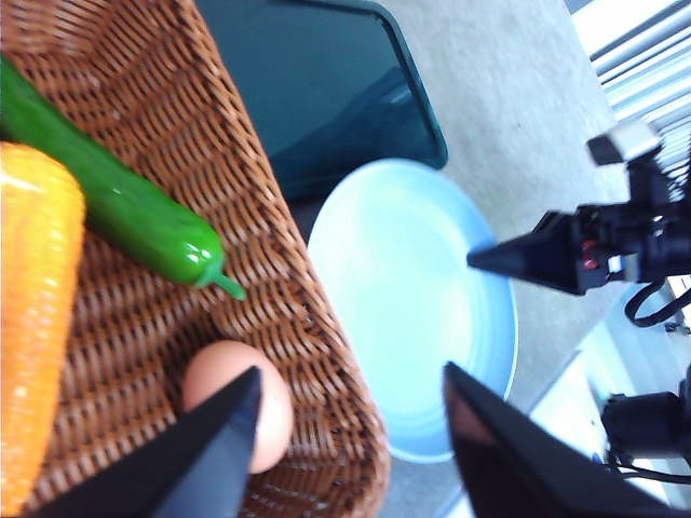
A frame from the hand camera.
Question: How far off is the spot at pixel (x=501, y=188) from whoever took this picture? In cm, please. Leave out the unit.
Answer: 52.2

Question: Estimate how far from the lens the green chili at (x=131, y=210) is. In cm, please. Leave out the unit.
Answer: 21.3

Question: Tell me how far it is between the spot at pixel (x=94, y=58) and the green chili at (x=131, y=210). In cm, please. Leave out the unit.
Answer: 9.6

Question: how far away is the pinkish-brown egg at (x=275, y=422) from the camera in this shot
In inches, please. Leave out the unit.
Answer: 8.4

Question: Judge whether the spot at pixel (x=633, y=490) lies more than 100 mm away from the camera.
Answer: no

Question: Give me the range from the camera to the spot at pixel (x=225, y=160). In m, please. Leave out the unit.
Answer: 0.238

